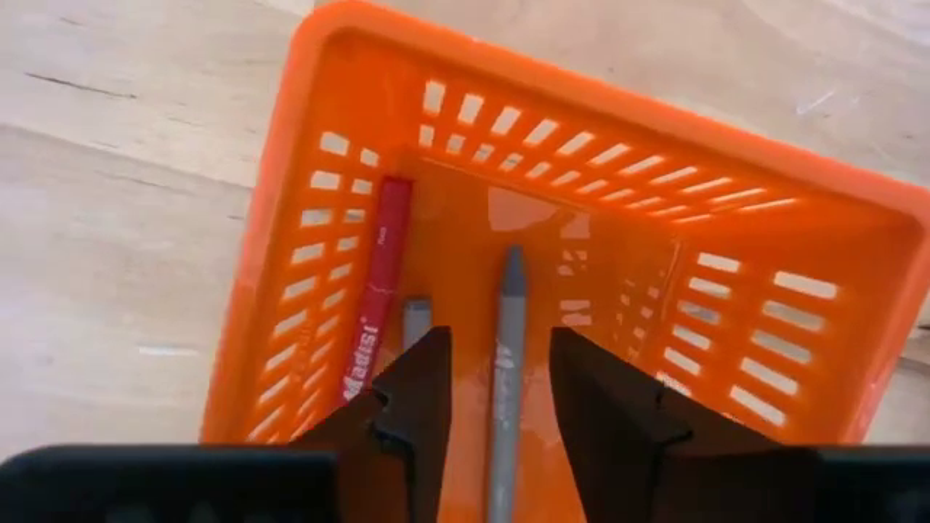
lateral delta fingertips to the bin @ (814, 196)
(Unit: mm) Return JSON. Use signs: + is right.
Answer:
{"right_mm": 54}
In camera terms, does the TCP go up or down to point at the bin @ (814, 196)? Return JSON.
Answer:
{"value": "up"}
